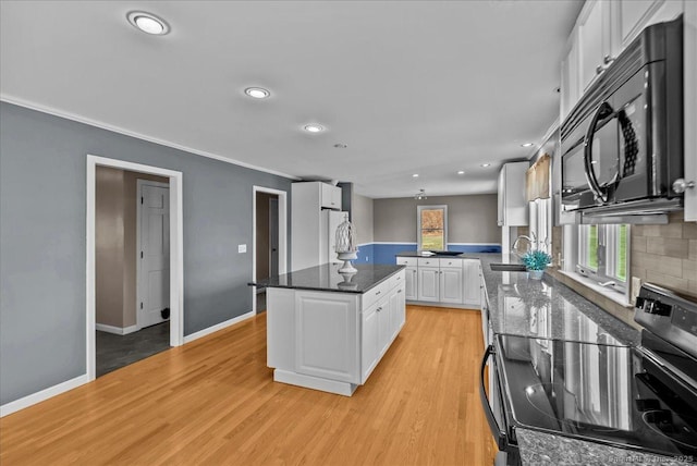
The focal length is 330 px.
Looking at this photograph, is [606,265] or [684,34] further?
[606,265]

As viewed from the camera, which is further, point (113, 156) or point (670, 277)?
point (113, 156)

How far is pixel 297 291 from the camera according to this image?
9.29 feet

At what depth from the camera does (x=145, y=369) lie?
3168 millimetres

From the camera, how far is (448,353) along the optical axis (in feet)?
11.8

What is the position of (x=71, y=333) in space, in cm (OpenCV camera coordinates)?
(-234, 85, 277)

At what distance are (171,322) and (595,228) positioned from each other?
13.7 ft

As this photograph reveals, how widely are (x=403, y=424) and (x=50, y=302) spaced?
2.90 meters

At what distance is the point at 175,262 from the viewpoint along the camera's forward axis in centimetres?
377

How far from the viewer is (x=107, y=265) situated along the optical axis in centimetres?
436

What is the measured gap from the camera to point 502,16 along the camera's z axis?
1461 millimetres

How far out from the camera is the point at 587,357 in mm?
1150

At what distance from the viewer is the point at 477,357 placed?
346cm

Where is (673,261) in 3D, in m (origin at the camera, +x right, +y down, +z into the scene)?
(1.18, 0.10, 1.19)

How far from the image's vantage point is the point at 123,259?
427cm

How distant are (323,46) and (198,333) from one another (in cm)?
366

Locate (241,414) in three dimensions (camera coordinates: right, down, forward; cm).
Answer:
(-78, 133, 241)

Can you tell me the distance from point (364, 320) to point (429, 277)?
3340mm

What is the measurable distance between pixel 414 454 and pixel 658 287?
1.55 meters

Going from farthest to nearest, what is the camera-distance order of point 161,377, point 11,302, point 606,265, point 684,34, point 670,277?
point 161,377 → point 11,302 → point 606,265 → point 670,277 → point 684,34

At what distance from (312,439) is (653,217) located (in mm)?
2124

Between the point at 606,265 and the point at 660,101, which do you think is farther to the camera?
the point at 606,265

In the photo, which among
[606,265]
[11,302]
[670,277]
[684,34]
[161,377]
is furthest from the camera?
[161,377]
